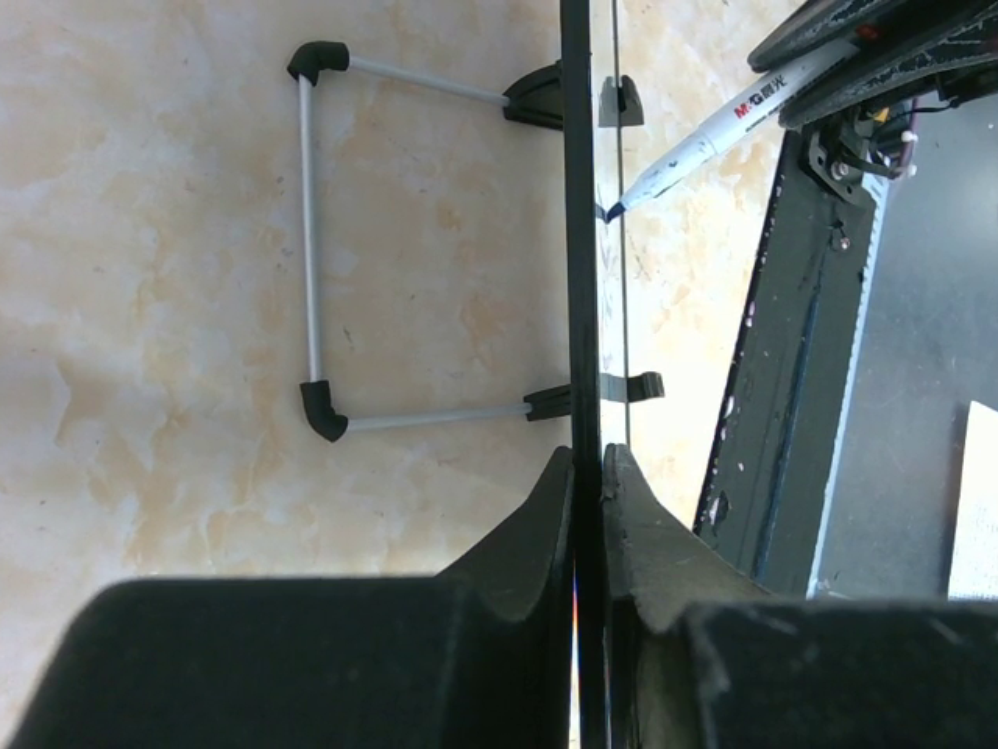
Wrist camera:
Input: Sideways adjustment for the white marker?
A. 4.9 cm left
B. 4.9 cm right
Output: B.
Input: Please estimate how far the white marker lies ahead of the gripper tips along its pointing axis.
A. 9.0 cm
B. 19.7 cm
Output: A.
